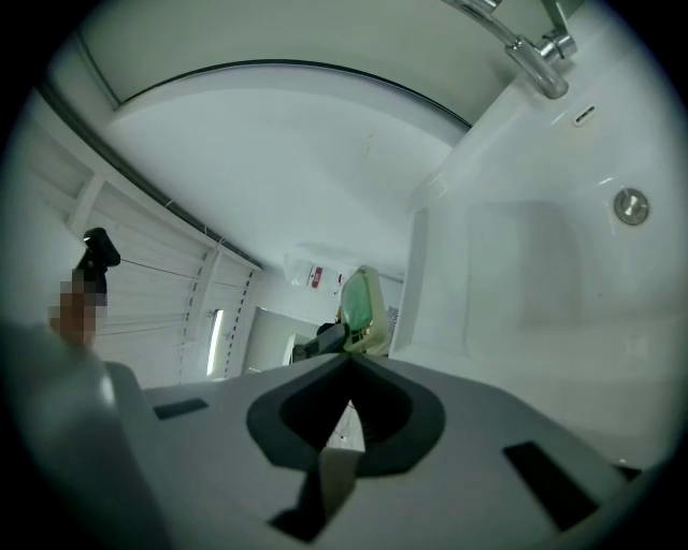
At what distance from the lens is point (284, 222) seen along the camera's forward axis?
950 millimetres

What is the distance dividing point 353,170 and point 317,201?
10.08 inches

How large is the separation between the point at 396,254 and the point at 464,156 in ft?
2.458

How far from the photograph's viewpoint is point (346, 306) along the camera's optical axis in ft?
0.828

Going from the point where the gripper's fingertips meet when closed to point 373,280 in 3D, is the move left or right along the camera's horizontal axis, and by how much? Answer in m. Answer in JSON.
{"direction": "right", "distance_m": 0.045}

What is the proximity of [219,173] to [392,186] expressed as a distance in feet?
2.503

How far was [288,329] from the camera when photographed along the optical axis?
119.49 inches

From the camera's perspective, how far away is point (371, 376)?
3.18 inches

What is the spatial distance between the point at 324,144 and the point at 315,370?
50.3 centimetres

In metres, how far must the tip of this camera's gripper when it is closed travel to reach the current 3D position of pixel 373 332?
0.097

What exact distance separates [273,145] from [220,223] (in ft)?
4.276

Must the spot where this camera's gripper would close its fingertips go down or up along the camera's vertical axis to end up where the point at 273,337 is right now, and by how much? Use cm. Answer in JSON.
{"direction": "down", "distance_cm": 128.0}

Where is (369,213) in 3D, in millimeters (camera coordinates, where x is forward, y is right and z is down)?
(655, 97, -252)

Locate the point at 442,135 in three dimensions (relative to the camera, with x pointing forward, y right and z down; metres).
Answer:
(0.265, 0.214, -0.307)

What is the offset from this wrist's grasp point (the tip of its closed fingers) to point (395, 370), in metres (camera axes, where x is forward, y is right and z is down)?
(-0.026, 0.034, 0.001)

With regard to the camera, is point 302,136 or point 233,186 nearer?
point 302,136

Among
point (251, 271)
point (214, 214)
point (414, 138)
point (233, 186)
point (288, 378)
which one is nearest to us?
point (288, 378)

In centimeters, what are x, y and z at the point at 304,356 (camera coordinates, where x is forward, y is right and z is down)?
(27.7, -7.7, 15.4)

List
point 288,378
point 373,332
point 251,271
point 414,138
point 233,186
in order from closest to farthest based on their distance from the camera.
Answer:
point 288,378
point 373,332
point 414,138
point 233,186
point 251,271

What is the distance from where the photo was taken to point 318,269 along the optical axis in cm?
154.4

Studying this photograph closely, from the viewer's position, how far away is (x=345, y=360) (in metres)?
0.096

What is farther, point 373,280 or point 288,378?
point 373,280

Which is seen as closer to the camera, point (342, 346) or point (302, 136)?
point (342, 346)

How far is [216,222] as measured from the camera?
4.175 feet

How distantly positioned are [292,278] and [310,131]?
1.251 m

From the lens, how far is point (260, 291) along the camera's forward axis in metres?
3.103

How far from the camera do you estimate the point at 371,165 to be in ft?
1.366
